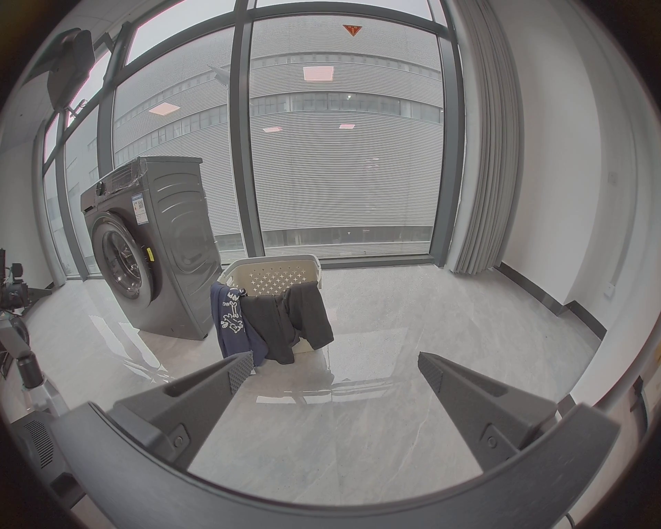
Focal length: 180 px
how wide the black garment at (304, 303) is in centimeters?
12.1 cm, roughly.
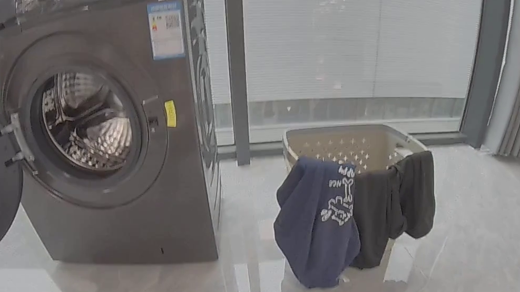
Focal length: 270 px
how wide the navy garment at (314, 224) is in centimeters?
20.0 cm, roughly.
